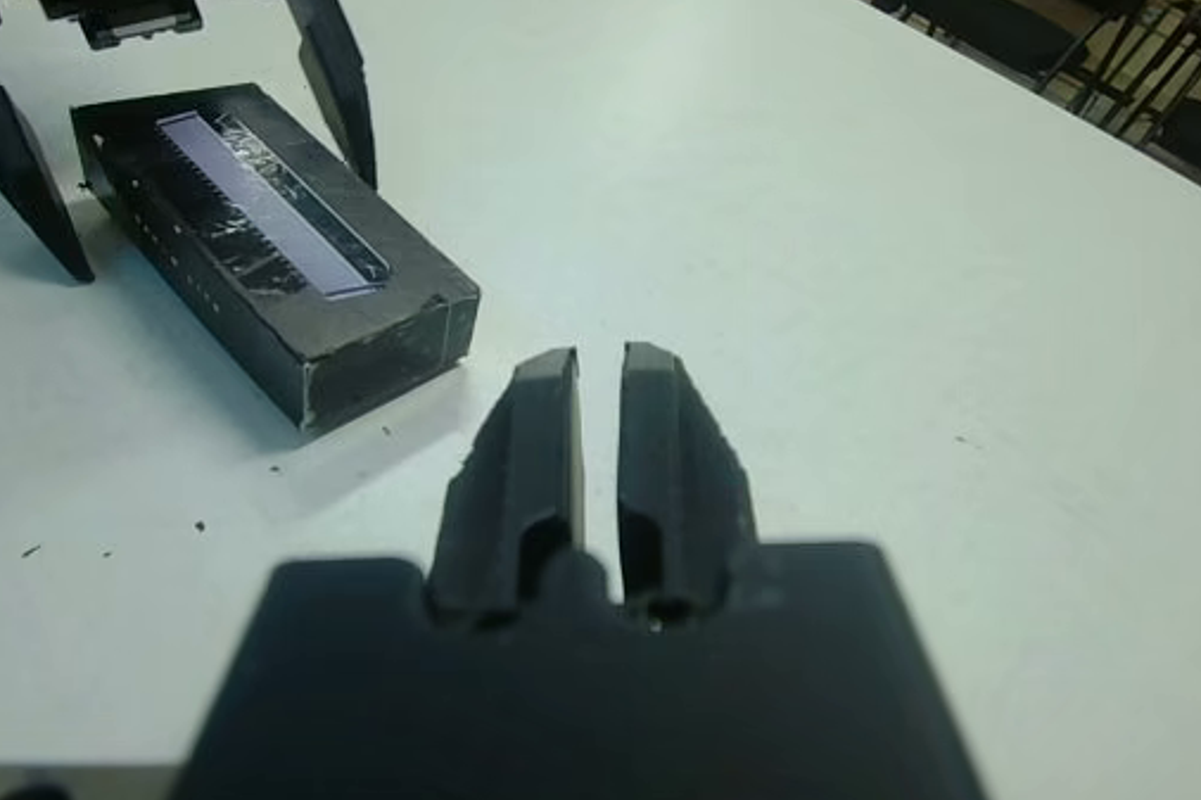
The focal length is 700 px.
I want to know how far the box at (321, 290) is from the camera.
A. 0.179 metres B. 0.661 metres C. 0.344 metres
A. 0.179 metres
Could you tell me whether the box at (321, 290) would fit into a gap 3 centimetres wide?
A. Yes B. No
B. No
